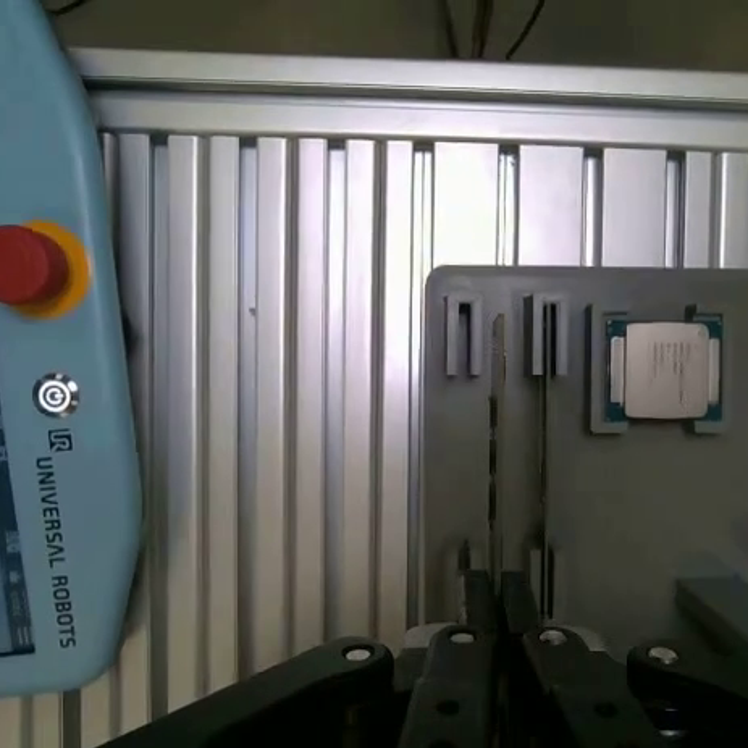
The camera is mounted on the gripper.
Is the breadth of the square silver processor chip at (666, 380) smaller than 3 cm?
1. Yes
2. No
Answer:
2. No
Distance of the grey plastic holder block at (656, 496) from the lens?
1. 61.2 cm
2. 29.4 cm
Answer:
2. 29.4 cm
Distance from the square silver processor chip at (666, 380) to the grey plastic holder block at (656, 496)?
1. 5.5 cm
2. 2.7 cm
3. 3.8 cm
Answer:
1. 5.5 cm
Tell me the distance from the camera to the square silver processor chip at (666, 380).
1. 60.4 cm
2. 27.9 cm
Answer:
2. 27.9 cm
